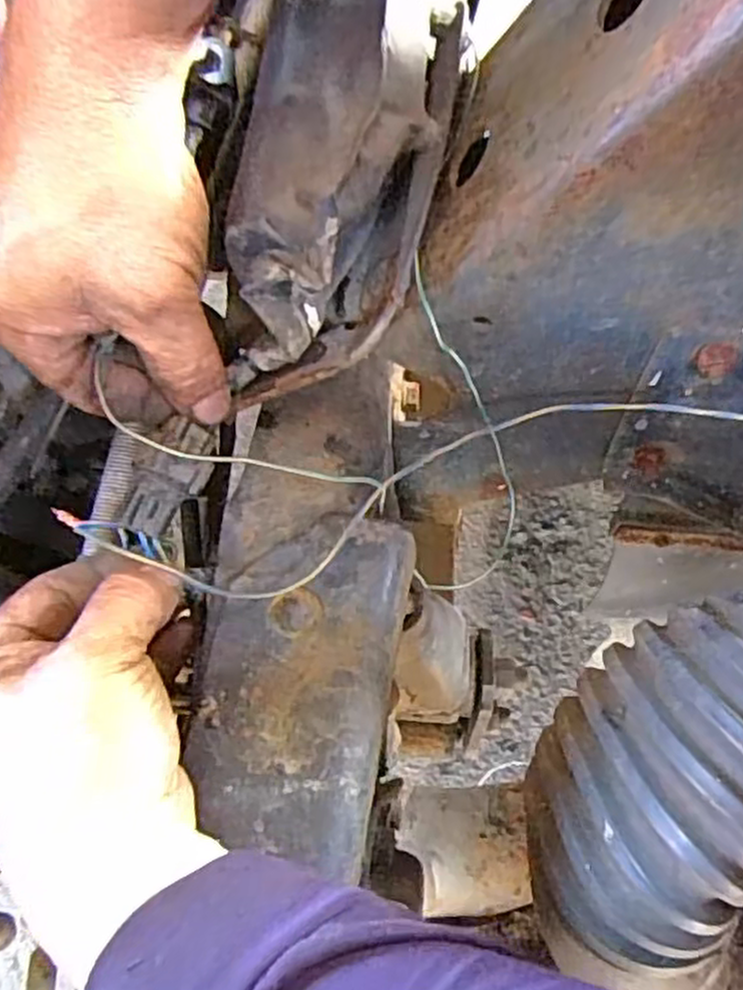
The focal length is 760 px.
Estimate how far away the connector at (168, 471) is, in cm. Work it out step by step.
Edge pixels: (197, 424), (137, 533)
Real size ≈ 4.9 cm
Size in pixels = √((197 − 137)² + (533 − 424)²) = 124 px
Depth = focal length × real size / size in pixels = 760 × 4.9 / 124 = 30.0 cm
